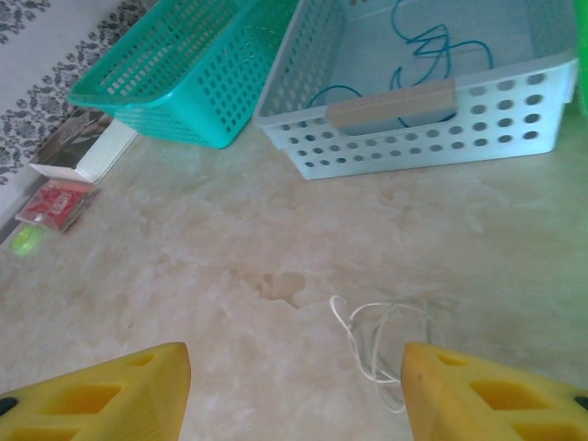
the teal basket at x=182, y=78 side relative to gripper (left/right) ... left
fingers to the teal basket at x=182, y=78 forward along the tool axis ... 282 mm
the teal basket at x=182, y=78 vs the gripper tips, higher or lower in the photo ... higher
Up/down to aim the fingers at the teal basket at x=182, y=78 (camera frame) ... up
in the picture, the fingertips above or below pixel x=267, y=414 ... above
